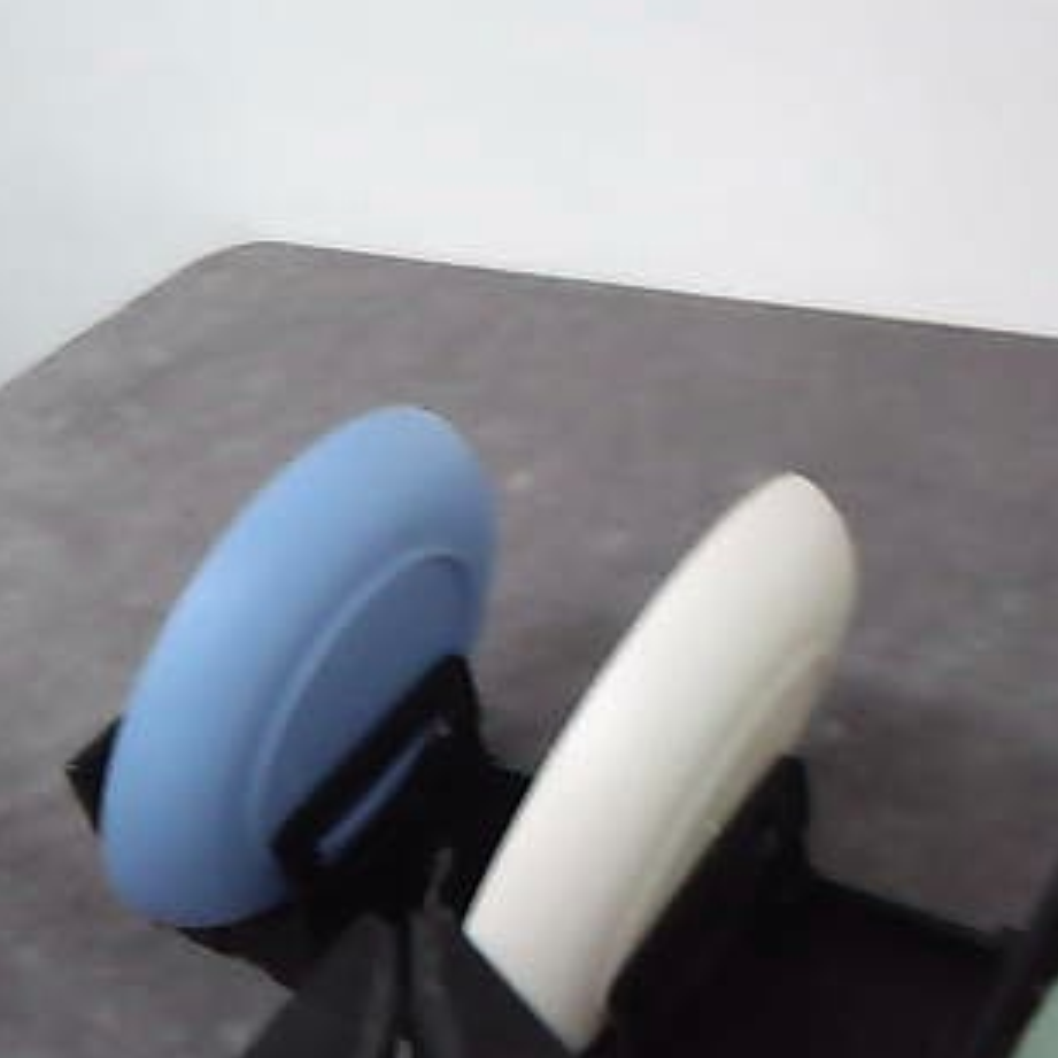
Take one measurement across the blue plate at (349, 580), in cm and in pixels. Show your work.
Real span ≈ 18.5 cm
Edges: (121, 894), (460, 438)
Apparent span = √((460 − 121)² + (894 − 438)²) = 568 px
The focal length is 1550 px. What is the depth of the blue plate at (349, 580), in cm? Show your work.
Distance from the camera = focal length × real span / apparent span = 1550 × 18.5 / 568 = 50.5 cm
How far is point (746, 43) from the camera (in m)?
0.790
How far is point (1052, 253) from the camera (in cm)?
75.0
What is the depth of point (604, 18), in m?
0.835
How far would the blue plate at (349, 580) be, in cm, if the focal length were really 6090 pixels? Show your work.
Distance from the camera = focal length × real span / apparent span = 6090 × 18.5 / 568 = 198.4 cm
